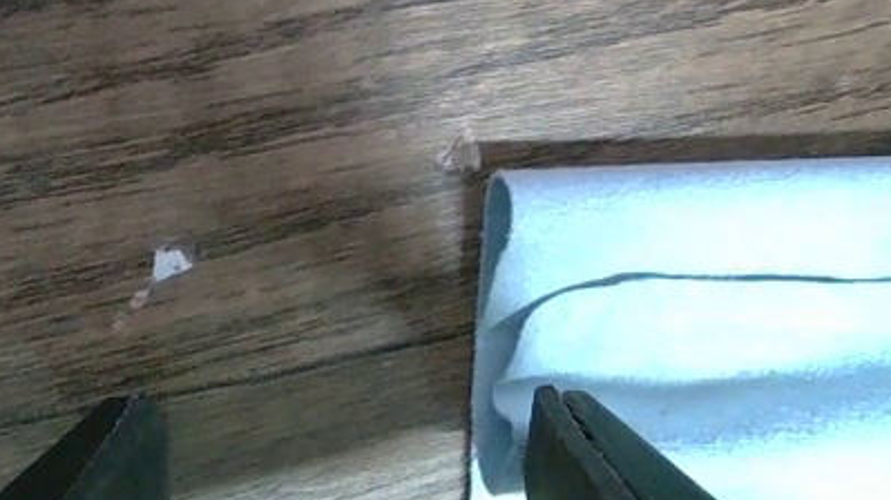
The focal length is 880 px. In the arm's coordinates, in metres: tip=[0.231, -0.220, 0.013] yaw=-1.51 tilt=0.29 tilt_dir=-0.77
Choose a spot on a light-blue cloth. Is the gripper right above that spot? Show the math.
Light-blue cloth: pixel (818, 329)
Spot straight below the gripper: (336, 410)
Error right in the image ≈ 0.062 m
Error up in the image ≈ 0.004 m
Image right, in the arm's axes = (cos(yaw), sin(yaw)) = (cos(-1.51), sin(-1.51)) = (0.061, -0.998)
Image up, in the arm's axes = (-sin(yaw), cos(yaw)) = (0.998, 0.061)
Move = error right × image right + error up × image up = 0.062 × (0.061, -0.998) + 0.004 × (0.998, 0.061) = (0.008, -0.062) m
New position = tip + move = (0.231, -0.220) + (0.008, -0.062) = (0.239, -0.282) m
Length of the move = √(0.008² + (-0.062)²) = 0.063 m
Lined up (within 0.02 m)? 0.063 ≥ 0.02, so no
